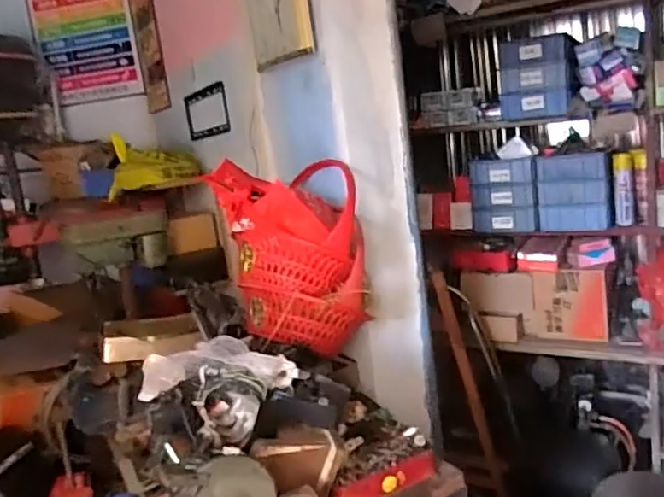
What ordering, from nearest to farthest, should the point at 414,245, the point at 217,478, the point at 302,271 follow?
1. the point at 217,478
2. the point at 302,271
3. the point at 414,245

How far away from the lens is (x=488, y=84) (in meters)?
2.651

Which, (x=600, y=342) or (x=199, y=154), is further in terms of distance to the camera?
(x=199, y=154)

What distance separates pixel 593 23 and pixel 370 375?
69.30 inches

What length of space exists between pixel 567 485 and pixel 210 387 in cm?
160.0

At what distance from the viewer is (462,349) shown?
2.142 m

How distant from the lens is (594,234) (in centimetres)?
217.1

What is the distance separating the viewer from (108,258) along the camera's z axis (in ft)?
7.675

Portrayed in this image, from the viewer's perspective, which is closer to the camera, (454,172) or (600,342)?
(600,342)

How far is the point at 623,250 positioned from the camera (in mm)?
2382

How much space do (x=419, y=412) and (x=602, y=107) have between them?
3.884ft

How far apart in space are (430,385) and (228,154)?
1.297 m

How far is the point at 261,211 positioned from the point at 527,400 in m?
1.450

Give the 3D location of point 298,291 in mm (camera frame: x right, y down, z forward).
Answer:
(-80, 105, 1460)

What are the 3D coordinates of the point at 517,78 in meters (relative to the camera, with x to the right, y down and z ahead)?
(0.685, -0.630, 2.117)

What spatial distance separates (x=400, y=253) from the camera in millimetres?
1710

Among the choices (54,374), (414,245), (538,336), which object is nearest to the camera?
(414,245)

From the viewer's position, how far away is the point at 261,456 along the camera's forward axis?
3.787 ft

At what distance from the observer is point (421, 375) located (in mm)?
1786

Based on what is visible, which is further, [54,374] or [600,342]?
[54,374]

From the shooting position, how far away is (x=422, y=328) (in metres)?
1.752

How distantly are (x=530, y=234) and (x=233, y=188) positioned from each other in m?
1.264

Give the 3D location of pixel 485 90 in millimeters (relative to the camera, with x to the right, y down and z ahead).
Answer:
(708, -726, 2649)
